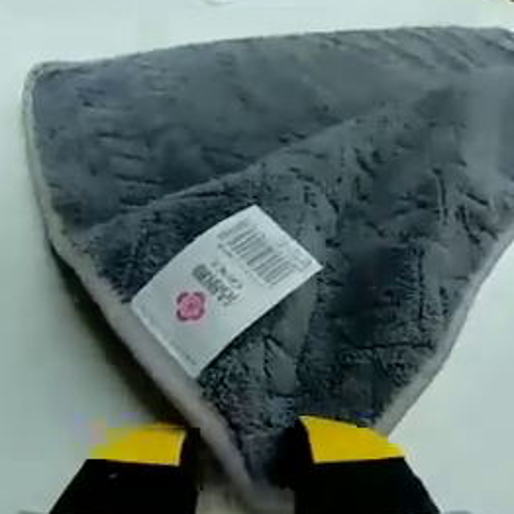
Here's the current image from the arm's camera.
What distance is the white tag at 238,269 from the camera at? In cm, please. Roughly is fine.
Depth: 12 centimetres.
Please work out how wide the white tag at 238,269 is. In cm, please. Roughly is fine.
Roughly 3 centimetres.
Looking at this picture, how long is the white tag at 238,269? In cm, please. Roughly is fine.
Roughly 5 centimetres at its longest.
